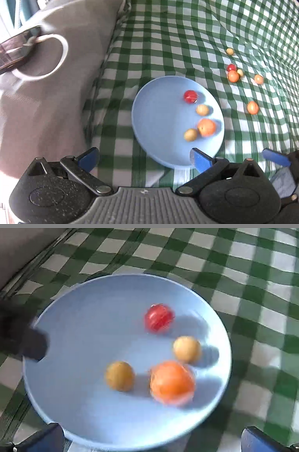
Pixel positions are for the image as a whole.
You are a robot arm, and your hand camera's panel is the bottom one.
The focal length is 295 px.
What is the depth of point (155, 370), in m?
0.248
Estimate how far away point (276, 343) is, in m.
0.295
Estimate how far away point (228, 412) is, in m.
0.253
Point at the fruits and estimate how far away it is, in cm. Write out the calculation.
Pixel: (171, 383)
Opposite edges: (149, 380), (195, 386)
Size in the image = sqrt((195 - 149)^2 + (386 - 380)^2) = 46 px
True size ≈ 3.8 cm
Distance from the camera = focal length * true size / size in the image = 295 * 3.8 / 46 = 24.4 cm
